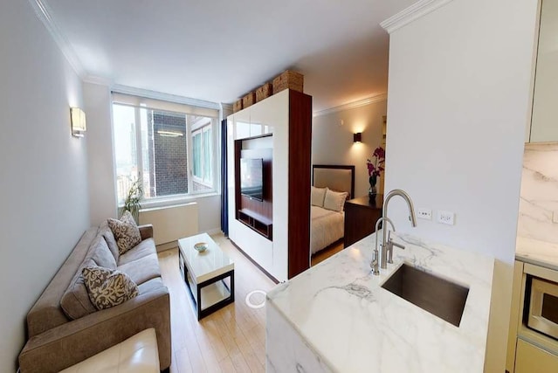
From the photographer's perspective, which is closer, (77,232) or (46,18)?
(46,18)

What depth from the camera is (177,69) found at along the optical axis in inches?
102

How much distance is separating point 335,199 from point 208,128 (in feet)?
9.71

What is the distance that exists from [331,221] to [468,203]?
2.18 metres

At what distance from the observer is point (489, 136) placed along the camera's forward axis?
4.23 feet

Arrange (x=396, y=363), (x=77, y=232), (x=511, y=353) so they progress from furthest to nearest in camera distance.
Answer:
(x=77, y=232), (x=511, y=353), (x=396, y=363)

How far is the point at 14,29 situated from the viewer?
1.25 meters

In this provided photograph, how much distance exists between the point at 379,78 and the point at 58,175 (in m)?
3.67

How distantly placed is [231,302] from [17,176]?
6.63 ft

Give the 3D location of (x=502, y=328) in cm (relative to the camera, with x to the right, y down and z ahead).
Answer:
(139, 88, 131)

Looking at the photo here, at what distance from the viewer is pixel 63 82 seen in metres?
2.04

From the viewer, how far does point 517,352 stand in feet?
4.29

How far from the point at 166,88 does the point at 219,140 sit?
4.32 ft

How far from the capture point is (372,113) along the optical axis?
12.2 feet

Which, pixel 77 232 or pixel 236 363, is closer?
pixel 236 363

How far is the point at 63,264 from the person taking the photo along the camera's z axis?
1812 millimetres

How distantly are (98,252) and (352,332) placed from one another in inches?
87.0

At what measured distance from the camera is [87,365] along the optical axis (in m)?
1.19

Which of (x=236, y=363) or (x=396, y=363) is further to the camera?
(x=236, y=363)

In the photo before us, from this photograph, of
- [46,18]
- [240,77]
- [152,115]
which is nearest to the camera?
[46,18]

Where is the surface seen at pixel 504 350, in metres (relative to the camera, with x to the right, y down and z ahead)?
(1.41, 1.02, 1.32)

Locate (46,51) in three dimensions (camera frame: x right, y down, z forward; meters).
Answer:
(-1.87, -1.08, 1.68)

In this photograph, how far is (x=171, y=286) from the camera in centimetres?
265
